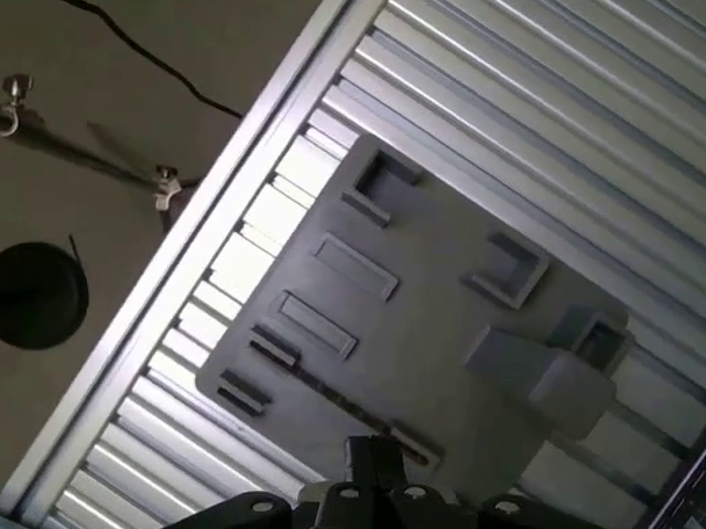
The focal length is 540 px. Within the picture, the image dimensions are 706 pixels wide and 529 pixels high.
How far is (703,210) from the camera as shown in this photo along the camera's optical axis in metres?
0.366

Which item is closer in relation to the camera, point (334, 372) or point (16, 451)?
point (334, 372)

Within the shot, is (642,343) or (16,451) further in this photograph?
(16,451)

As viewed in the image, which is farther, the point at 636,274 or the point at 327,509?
the point at 636,274

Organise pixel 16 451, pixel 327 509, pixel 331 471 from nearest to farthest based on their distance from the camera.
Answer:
1. pixel 327 509
2. pixel 331 471
3. pixel 16 451

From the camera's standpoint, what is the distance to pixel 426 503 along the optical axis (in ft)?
0.372

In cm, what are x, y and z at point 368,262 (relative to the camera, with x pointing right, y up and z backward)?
(1.0, 0.1, -34.4)

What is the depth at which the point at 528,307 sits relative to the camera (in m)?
0.358

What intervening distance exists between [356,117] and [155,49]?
965 mm

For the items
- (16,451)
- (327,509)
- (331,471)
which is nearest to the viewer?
(327,509)

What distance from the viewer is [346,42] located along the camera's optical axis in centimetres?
36.7

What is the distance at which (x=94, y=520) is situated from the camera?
1.157 feet

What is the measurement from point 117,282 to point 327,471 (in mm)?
946

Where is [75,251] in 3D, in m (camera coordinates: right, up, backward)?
(-0.609, 0.028, -1.145)

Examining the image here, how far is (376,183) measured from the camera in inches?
14.06

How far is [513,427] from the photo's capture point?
14.05 inches

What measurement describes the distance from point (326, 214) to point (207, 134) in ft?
2.895

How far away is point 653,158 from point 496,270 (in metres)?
0.130

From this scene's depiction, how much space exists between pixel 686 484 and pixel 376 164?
28.7 centimetres

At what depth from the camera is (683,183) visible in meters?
0.367

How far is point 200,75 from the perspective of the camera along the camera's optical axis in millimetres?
1150

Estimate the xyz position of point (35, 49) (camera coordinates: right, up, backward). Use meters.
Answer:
(-0.692, 0.470, -1.152)

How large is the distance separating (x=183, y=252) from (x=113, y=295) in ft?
2.921
